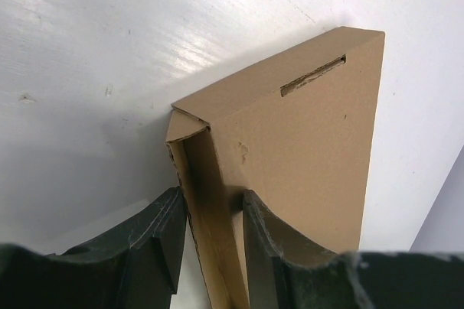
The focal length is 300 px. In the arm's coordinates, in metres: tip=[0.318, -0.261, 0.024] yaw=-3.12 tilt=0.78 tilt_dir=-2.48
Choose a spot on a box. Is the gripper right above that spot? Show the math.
Box: pixel (281, 130)
Where the gripper would land: (213, 193)
Gap right in the image ≈ 0.033 m
Gap up in the image ≈ 0.029 m
Image right, in the arm's axes = (cos(yaw), sin(yaw)) = (cos(-3.12), sin(-3.12)) = (-1.000, -0.022)
Image up, in the arm's axes = (-sin(yaw), cos(yaw)) = (0.022, -1.000)
Move = gap right * image right + gap up * image up = 0.033 * (-1.000, -0.022) + 0.029 * (0.022, -1.000) = (-0.032, -0.030) m
Target = tip + move = (0.318, -0.261) + (-0.032, -0.030) = (0.286, -0.291) m
Length of the move = sqrt((-0.032)^2 + (-0.030)^2) = 0.044 m
Lined up (within 0.02 m)? 0.044 >= 0.02, so no
